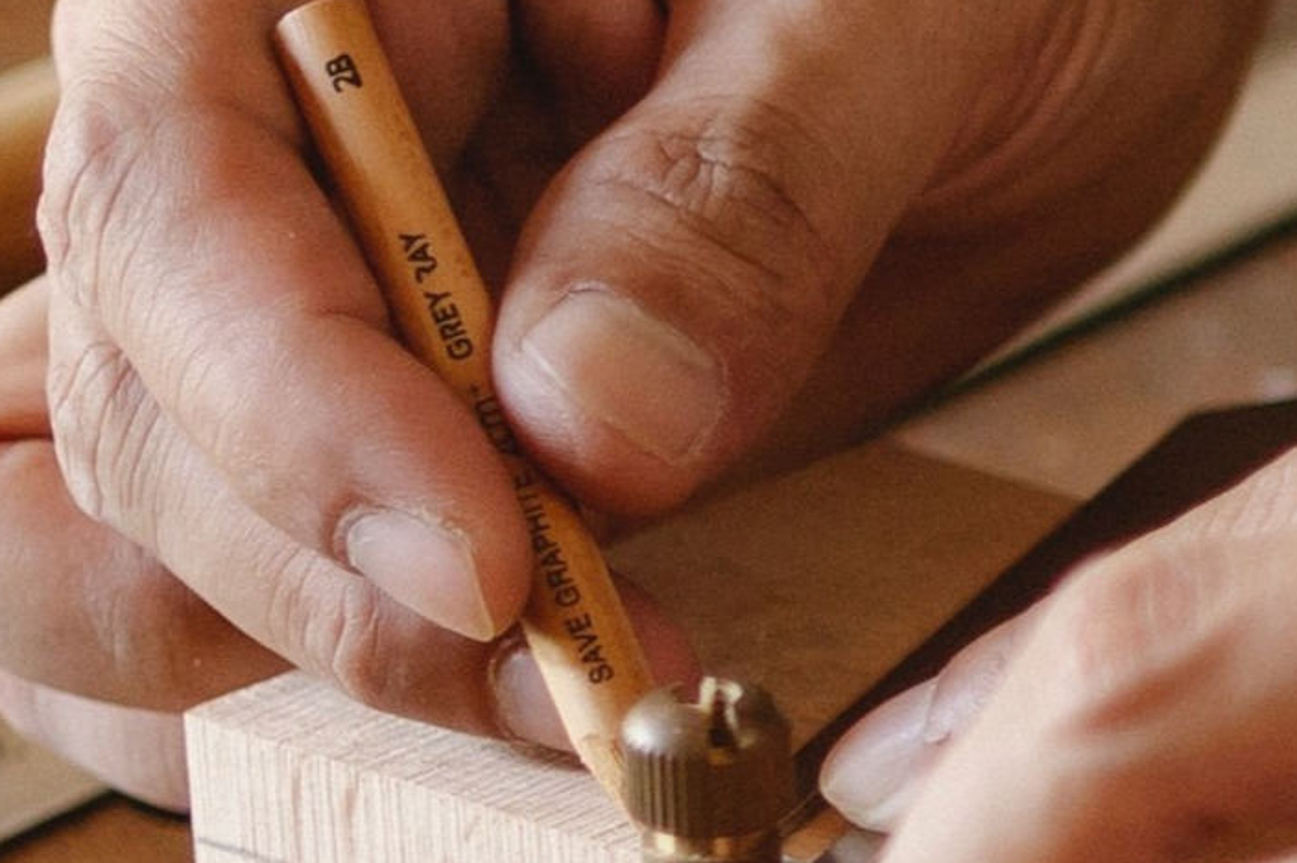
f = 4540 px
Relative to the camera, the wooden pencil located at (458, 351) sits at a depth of 14.3 inches.
